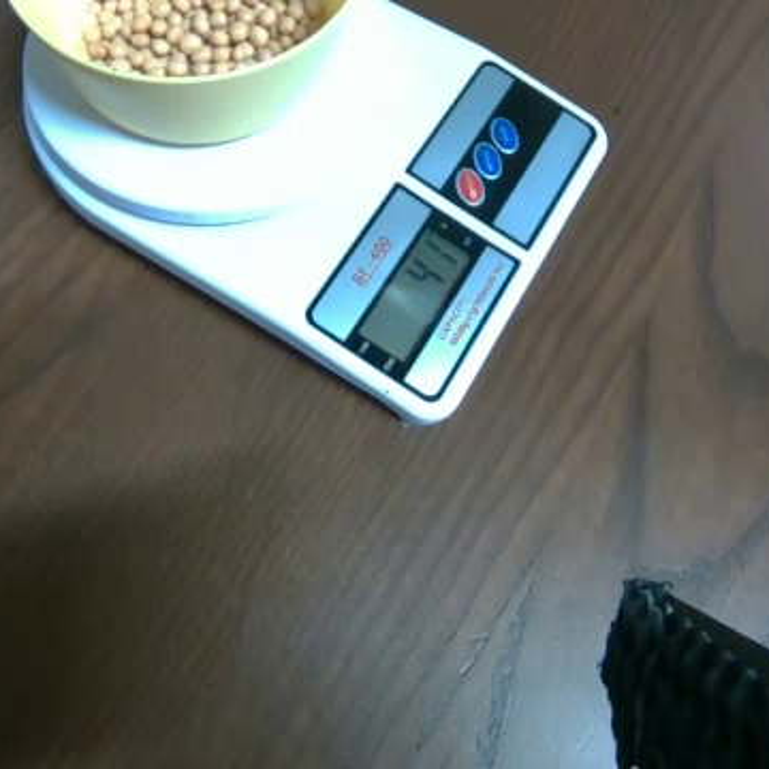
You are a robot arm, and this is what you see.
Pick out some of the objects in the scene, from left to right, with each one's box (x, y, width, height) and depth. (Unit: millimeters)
1. pale yellow bowl: [11, 0, 359, 145]; 216 mm
2. white digital kitchen scale: [23, 2, 584, 421]; 255 mm

